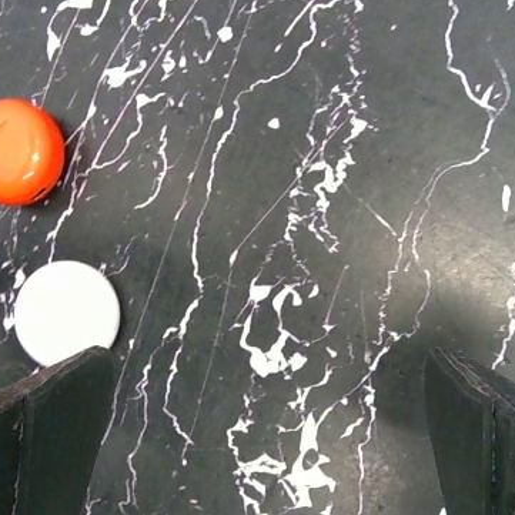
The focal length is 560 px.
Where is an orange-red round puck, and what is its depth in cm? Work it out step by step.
Location: (13, 147)
Edge pixels: (12, 99), (12, 204)
Span in the image = 204 - 99 = 105 px
True span ≈ 4.8 cm
Depth = focal length * true span / span in the image = 560 * 4.8 / 105 = 25.6 cm
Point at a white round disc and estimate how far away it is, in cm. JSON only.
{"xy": [66, 304], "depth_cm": 25.0}
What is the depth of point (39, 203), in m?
0.274
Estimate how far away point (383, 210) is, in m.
0.233
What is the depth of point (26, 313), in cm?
25.4
